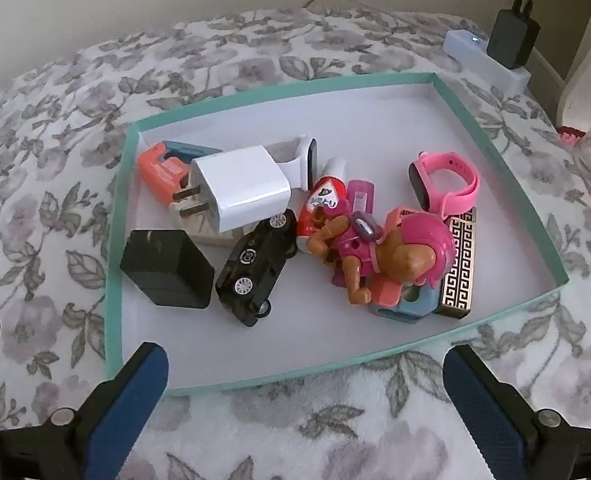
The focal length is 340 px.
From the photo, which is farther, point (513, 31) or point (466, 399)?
point (513, 31)

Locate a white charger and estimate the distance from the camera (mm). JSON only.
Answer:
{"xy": [242, 187], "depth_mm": 170}

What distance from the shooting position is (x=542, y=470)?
0.04m

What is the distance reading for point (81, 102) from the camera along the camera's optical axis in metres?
0.36

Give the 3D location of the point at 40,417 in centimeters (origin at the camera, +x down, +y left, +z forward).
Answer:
(12.9, 18.9, 17.0)

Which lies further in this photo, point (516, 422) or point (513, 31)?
point (513, 31)

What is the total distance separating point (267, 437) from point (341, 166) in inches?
7.36

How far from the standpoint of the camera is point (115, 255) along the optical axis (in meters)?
0.21

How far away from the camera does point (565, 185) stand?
0.809ft

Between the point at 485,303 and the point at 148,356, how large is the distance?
200mm

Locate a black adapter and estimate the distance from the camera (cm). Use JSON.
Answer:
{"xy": [168, 270], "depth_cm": 16.8}

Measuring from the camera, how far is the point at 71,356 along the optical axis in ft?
0.64

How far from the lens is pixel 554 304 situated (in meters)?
0.19

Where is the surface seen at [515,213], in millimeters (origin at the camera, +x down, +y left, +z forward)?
(-21, -168, 219)

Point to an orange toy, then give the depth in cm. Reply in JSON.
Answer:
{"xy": [159, 170], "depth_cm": 24.4}

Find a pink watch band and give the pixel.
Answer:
[446,184]

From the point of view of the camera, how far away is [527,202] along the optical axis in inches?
8.08

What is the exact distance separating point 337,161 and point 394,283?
0.10 metres

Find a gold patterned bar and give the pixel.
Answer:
[459, 267]

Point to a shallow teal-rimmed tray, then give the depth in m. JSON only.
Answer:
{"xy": [501, 168], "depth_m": 0.228}

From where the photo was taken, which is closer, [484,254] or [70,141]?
[484,254]

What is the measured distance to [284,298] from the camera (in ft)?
0.68

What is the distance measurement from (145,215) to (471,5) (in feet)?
1.99
